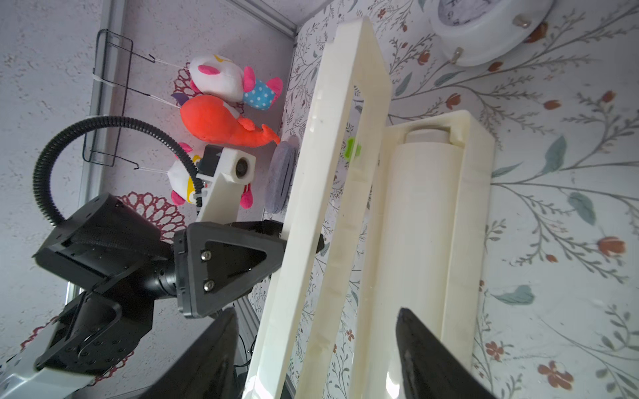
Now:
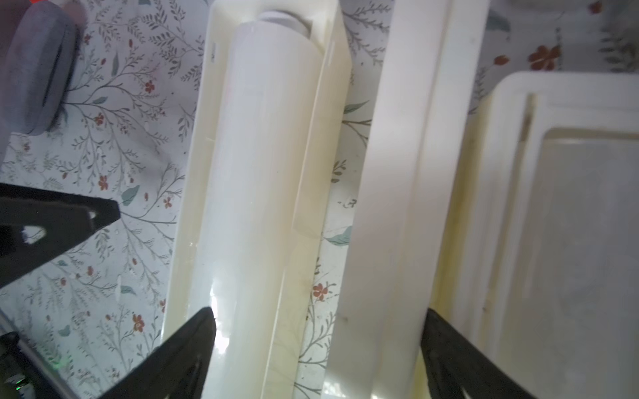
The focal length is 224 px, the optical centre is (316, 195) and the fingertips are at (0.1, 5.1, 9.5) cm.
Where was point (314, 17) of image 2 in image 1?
[451, 124]
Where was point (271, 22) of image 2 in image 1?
[420, 139]
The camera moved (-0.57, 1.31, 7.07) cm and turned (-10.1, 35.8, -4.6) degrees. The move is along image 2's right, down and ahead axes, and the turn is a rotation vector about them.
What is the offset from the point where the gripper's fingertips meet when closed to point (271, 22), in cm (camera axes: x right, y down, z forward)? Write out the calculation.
Match in image 1: (420, 139)
Lens distortion: small, but non-square pixels can throw off triangulation
Depth by eye ≈ 13.0 cm
Right of the camera ≈ -2.6 cm
Down from the camera ≈ -9.4 cm
Offset = (right, down, depth) − fingertips = (-2.6, -9.4, 13.0) − (0.1, 5.1, 9.5) = (-2.7, -14.5, 3.5) cm
Between the fingers? no
